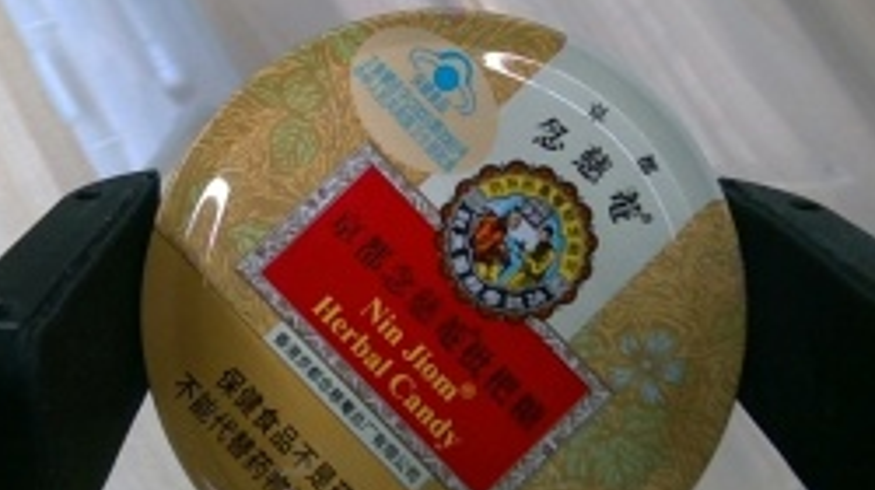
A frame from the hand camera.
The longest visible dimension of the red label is 3.1 centimetres.
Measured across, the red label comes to 1.2 centimetres.
